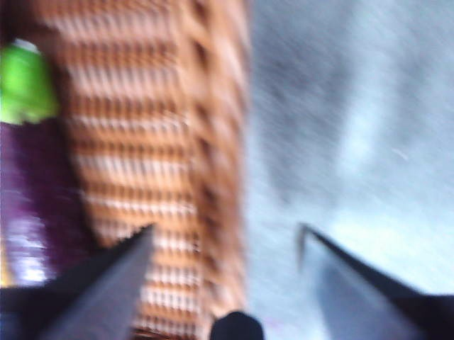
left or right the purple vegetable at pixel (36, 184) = Left
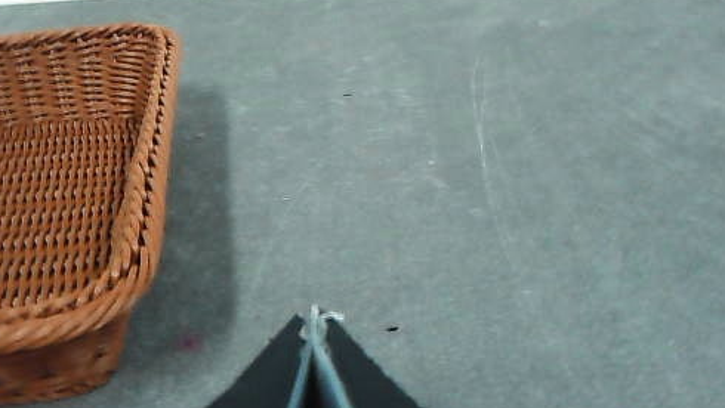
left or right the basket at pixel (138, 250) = Left
